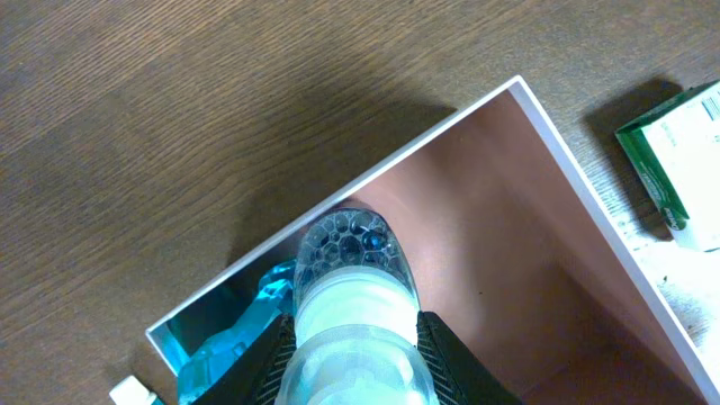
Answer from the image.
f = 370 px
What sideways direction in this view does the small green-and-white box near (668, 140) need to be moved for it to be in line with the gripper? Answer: left
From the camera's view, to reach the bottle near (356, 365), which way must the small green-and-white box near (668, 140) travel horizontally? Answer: left
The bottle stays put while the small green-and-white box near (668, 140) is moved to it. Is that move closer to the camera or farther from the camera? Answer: closer
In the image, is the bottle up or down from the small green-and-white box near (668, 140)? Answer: down
